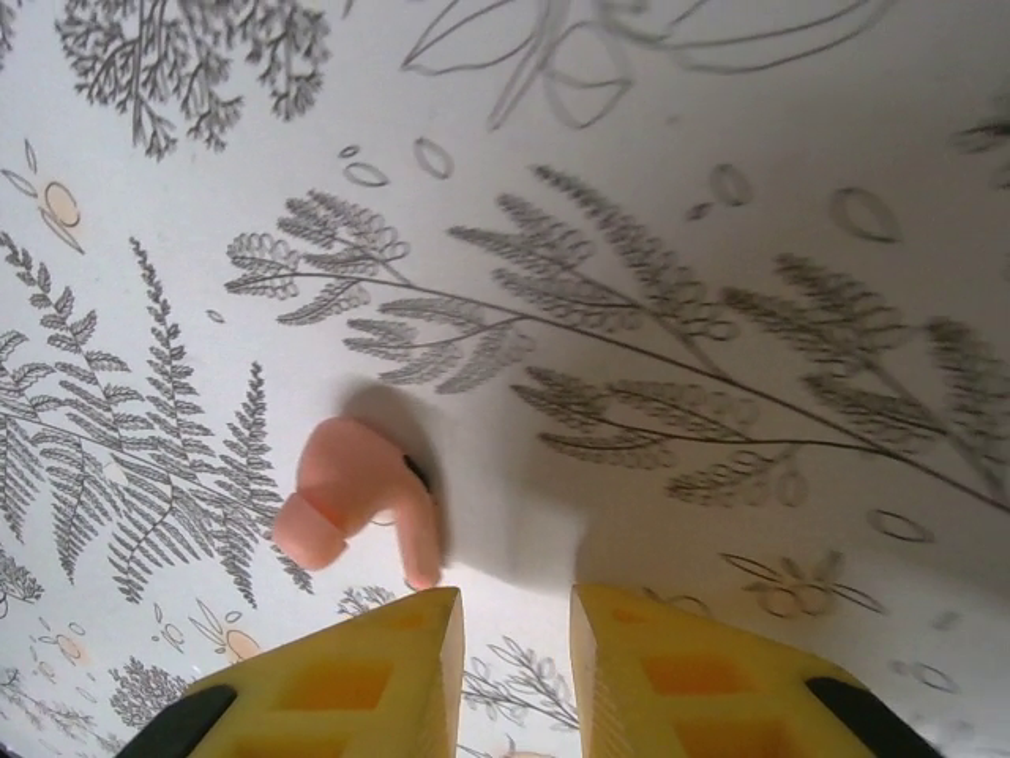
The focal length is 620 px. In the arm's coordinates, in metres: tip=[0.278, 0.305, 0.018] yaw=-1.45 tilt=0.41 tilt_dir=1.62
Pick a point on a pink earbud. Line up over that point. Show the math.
Pink earbud: at (355, 474)
Spot straight below the gripper: (531, 587)
Error right in the image ≈ -0.024 m
Error up in the image ≈ 0.022 m
Image right, in the arm's axes = (cos(yaw), sin(yaw)) = (cos(-1.45), sin(-1.45)) = (0.121, -0.993)
Image up, in the arm's axes = (-sin(yaw), cos(yaw)) = (0.993, 0.121)
Move = error right · image right + error up · image up = -0.024 · (0.121, -0.993) + 0.022 · (0.993, 0.121) = (0.019, 0.026) m
Goal = tip + move = (0.278, 0.305) + (0.019, 0.026) = (0.297, 0.331) m
Length of the move = √(0.019² + 0.026²) = 0.032 m
Lined up before the move (within 0.02 m)? 0.032 ≥ 0.02, so no
